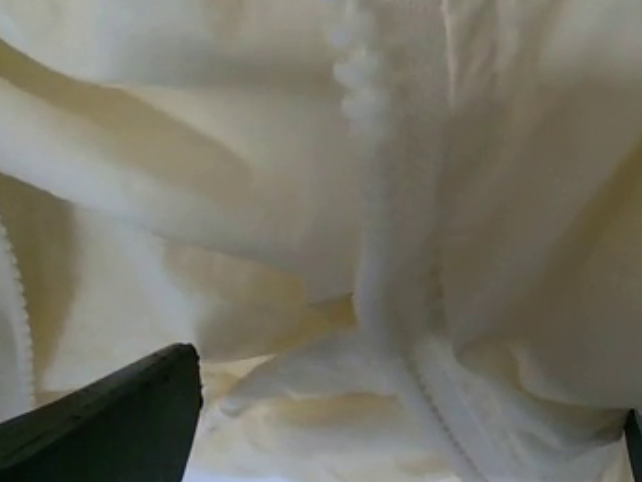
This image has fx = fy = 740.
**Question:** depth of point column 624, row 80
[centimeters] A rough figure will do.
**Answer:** 8 cm

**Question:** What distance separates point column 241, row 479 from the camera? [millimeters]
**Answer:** 220 mm

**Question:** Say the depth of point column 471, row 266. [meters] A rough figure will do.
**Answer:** 0.10 m

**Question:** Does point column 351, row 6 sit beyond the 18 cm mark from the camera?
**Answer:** no

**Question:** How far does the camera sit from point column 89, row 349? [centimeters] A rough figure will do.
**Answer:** 19 cm

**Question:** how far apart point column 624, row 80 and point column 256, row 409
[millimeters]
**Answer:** 113 mm

